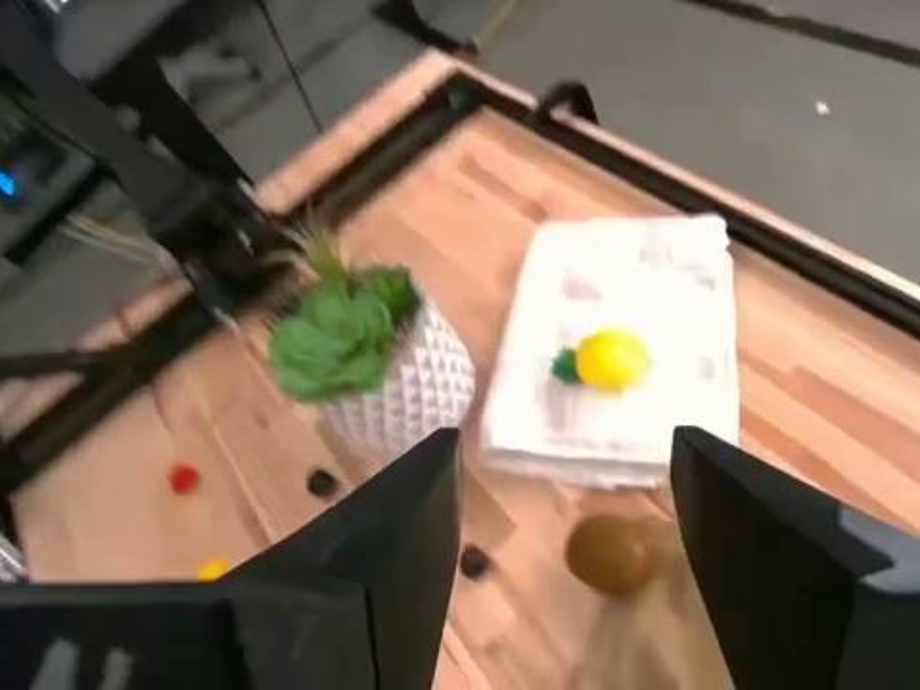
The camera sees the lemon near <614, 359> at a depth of forty-eight centimetres.
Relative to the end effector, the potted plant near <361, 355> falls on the left.
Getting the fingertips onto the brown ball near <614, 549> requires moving five centimetres to the right, twenty-two centimetres down and twenty-five centimetres forward.
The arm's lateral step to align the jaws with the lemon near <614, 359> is six centimetres to the right.
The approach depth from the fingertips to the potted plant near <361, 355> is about thirty-two centimetres.
